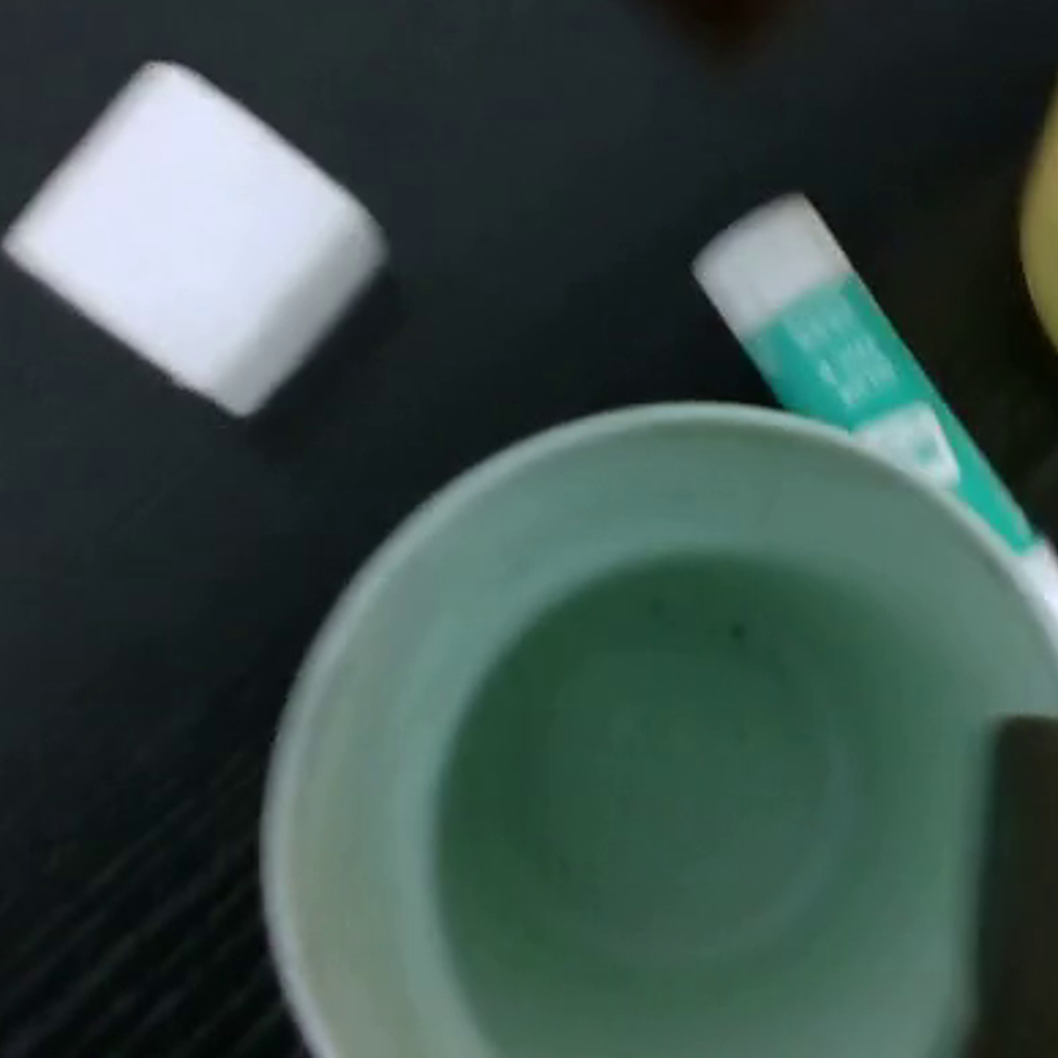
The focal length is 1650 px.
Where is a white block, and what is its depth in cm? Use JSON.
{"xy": [192, 238], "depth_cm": 23.6}
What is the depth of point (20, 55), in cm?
27.1
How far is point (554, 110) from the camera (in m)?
0.27
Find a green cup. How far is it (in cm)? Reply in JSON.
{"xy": [644, 816], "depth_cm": 22.2}
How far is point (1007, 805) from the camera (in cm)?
10.0
